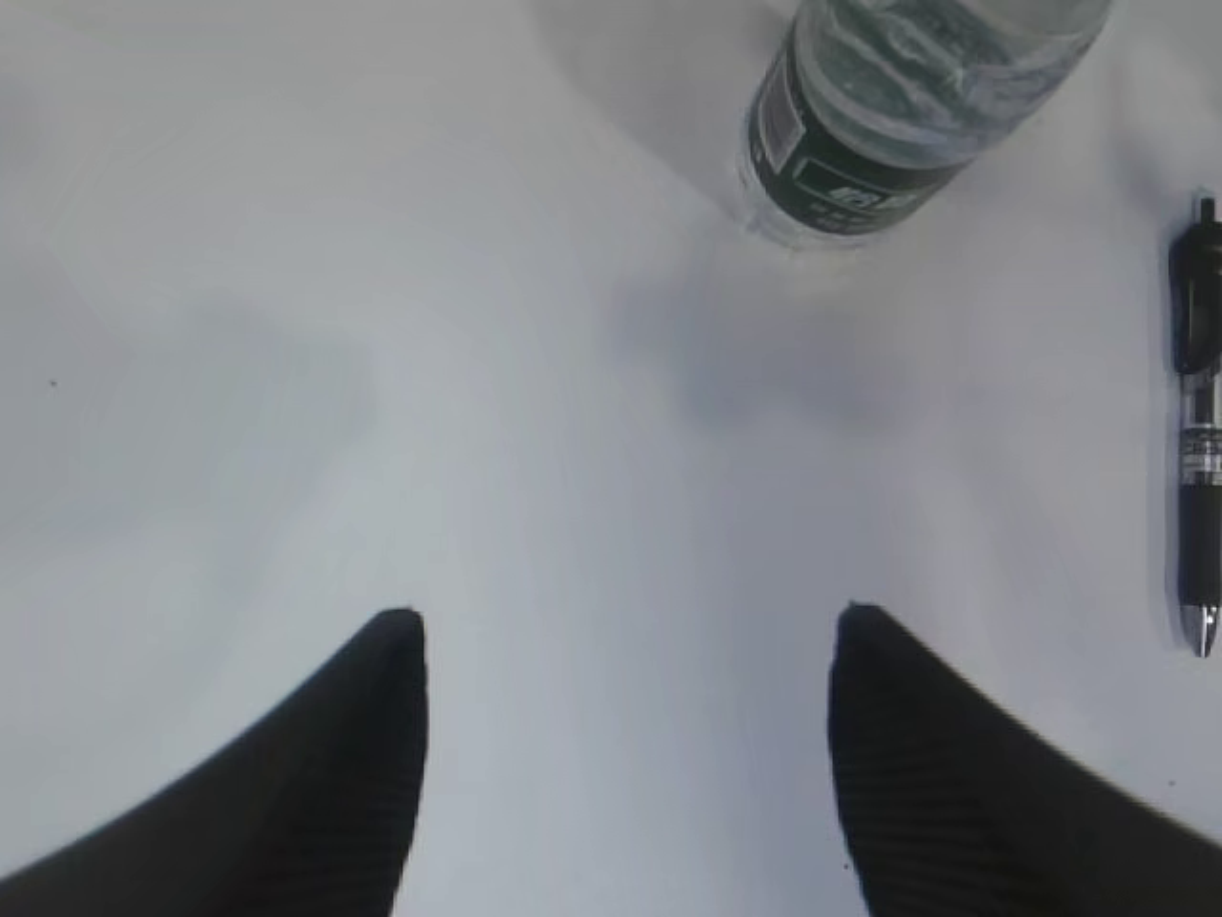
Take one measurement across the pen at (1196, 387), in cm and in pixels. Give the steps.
Physical size ≈ 13.1 cm
Edge pixels: (1196, 222), (1196, 652)
Size in pixels = 652 − 222 = 430 px
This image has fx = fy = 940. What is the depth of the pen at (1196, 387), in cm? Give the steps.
Distance = focal length × physical size ÷ size in pixels = 940 × 13.1 ÷ 430 = 28.6 cm
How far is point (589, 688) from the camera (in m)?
0.276
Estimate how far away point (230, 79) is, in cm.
28.3
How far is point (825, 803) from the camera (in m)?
0.277
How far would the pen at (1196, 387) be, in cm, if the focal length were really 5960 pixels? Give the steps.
Distance = focal length × physical size ÷ size in pixels = 5960 × 13.1 ÷ 430 = 181.6 cm
